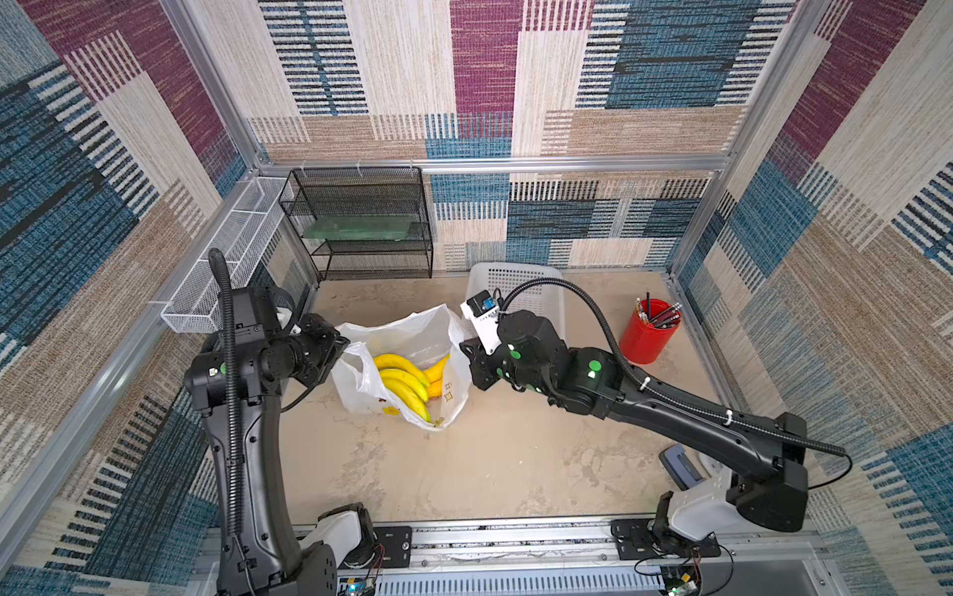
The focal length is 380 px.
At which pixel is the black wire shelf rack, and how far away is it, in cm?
(360, 205), 119.7 cm
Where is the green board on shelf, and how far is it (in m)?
(362, 228), 0.963 m
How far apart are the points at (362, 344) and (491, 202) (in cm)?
60.0
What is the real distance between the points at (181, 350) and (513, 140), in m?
0.85
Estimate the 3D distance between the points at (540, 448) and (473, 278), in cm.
48.8
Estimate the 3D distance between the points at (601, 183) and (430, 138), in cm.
47.6
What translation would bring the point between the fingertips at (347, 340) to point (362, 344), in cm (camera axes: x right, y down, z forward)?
2.8, 0.7, -0.3
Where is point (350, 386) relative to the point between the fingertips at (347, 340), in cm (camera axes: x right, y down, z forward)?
-0.2, 8.5, 2.3
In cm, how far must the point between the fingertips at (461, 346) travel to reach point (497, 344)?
10.2
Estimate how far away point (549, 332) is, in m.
0.48
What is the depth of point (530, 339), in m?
0.47
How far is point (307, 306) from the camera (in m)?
1.22
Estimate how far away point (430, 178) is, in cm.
100.8
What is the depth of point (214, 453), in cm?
37.8
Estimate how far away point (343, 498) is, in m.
0.81
